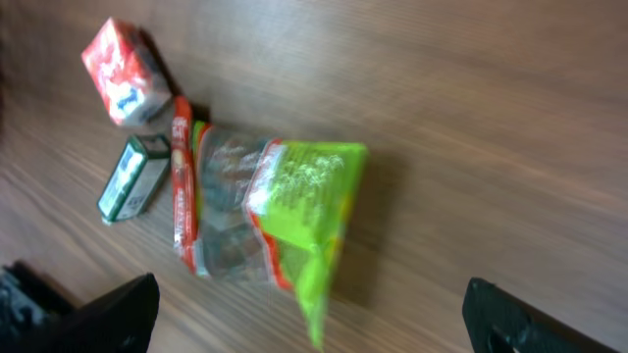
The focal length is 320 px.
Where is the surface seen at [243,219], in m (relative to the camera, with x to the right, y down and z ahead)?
(-0.047, 0.031, 0.223)

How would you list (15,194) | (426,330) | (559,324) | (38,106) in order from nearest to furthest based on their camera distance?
1. (559,324)
2. (426,330)
3. (38,106)
4. (15,194)

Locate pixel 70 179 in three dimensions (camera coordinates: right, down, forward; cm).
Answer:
(-28.2, 0.5, 36.9)

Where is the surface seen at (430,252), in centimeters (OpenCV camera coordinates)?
(7.9, 5.1, 21.1)

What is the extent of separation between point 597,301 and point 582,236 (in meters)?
0.038

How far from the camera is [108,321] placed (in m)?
0.072

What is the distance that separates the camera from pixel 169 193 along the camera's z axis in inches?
11.91

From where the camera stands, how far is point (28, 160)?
0.399m

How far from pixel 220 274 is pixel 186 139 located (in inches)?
4.50

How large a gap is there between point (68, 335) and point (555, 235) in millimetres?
221

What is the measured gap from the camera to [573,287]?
181 mm

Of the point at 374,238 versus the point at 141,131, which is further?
the point at 141,131

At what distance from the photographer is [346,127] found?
219 mm

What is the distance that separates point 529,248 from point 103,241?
41.0cm

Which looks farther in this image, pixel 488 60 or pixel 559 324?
pixel 488 60

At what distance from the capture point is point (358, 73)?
0.685ft

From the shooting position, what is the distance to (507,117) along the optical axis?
0.179 m

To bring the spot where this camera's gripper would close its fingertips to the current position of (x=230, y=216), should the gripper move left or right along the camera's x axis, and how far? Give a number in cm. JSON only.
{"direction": "left", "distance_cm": 5.8}

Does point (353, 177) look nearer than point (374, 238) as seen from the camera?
Yes

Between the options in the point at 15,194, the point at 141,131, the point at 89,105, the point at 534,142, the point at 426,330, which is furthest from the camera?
the point at 15,194

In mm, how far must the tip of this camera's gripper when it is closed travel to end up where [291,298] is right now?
185

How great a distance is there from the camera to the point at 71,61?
0.327 metres

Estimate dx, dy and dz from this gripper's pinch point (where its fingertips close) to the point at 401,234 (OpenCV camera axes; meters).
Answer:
(0.062, 0.006, 0.122)

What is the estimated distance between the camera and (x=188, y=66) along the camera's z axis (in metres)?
0.265

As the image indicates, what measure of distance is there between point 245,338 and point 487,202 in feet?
0.792

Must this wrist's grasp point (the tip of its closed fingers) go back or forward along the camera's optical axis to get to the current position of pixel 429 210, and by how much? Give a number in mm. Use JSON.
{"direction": "forward", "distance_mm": 111}

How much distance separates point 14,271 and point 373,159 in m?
0.560
